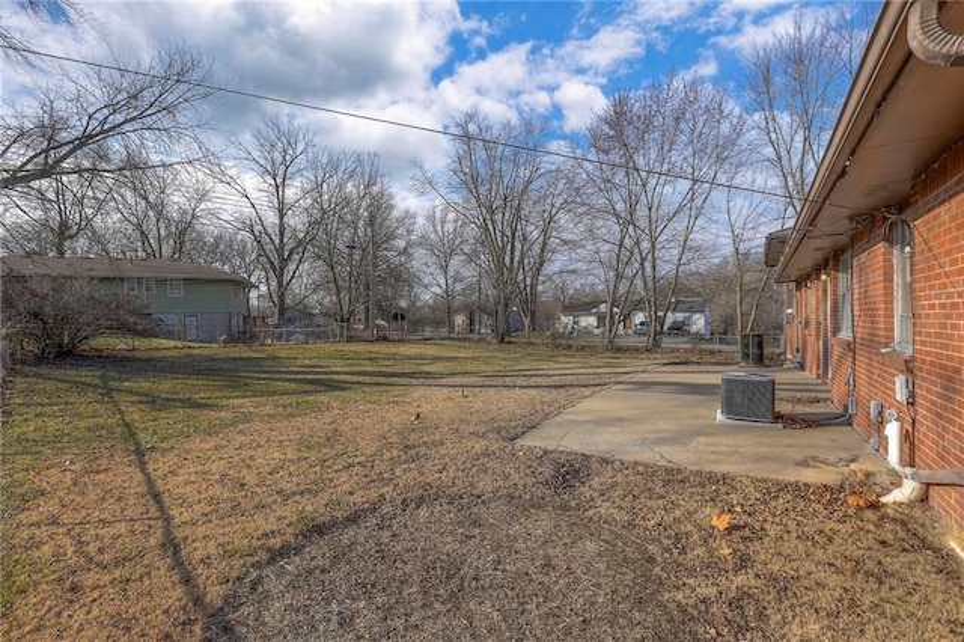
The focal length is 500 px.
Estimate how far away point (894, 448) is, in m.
3.842
